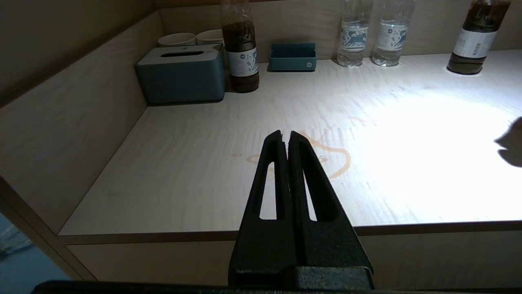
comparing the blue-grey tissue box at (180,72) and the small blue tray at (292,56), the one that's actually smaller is the small blue tray.
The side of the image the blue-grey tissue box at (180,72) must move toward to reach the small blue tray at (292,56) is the right.
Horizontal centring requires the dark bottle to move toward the left.
